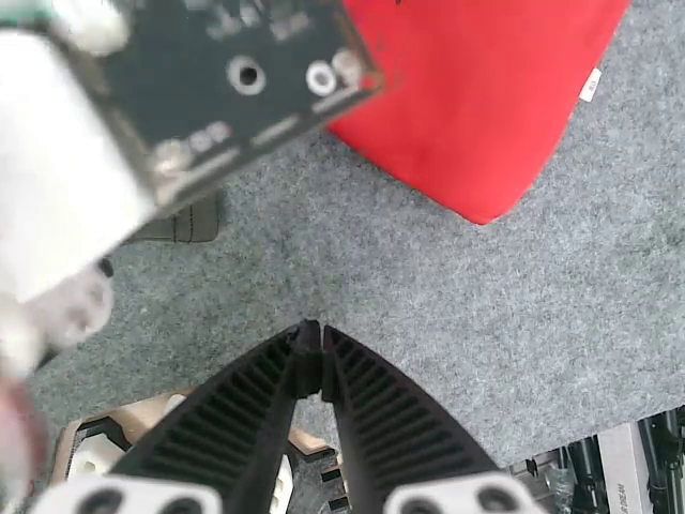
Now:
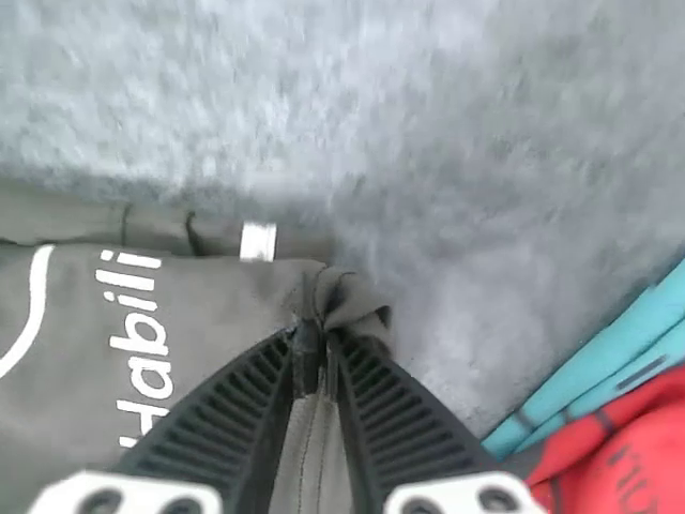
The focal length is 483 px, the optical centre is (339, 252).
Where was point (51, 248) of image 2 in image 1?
out of view
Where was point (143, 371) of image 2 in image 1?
out of view
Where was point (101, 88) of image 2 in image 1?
out of view
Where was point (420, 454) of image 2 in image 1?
on the gripper
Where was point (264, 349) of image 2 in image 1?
on the gripper
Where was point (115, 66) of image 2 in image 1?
out of view
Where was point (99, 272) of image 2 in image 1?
out of view
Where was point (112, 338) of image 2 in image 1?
out of view
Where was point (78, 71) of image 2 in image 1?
out of view
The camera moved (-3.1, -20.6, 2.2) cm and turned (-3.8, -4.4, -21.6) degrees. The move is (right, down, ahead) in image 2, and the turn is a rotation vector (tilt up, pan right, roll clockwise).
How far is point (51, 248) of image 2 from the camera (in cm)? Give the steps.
In image 1: out of view, so can't triangulate
Estimated depth ≈ 15.1 cm
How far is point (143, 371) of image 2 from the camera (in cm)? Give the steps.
In image 1: out of view, so can't triangulate
Estimated depth ≈ 16.3 cm
